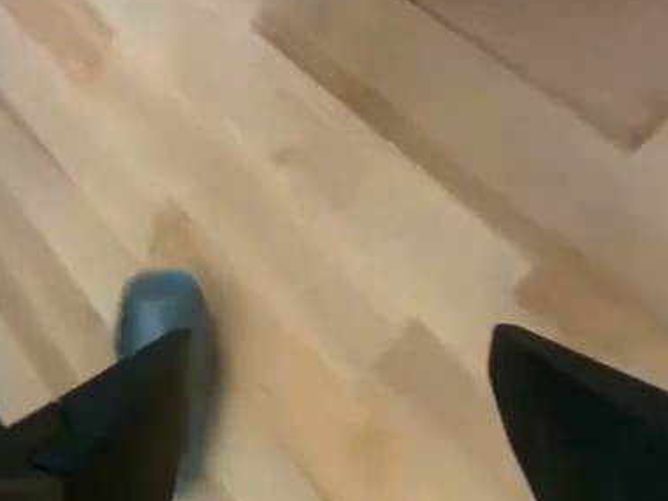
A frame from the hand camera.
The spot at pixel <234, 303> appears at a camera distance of 26 centimeters.
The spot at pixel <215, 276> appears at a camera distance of 27 centimeters.
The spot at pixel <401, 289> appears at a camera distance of 22 centimeters.
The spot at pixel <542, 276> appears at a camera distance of 19 centimeters.
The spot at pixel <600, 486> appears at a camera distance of 8 centimeters.
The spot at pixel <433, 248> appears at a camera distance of 21 centimeters.
